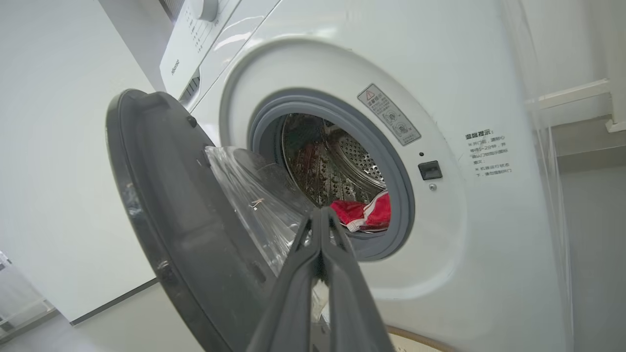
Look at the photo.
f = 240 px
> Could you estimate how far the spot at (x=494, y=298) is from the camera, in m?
Maybe 0.30m.
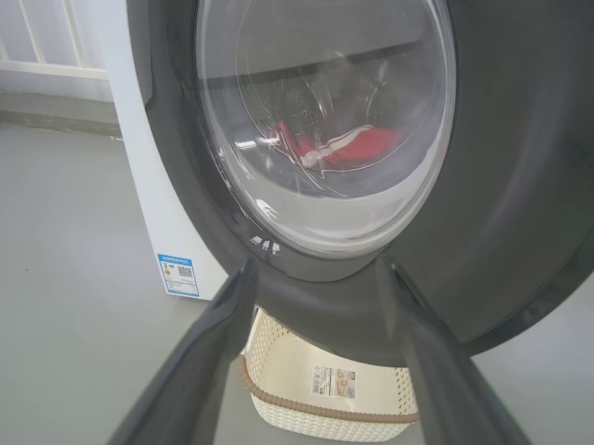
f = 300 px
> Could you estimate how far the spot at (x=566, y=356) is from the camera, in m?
Maybe 0.62m.
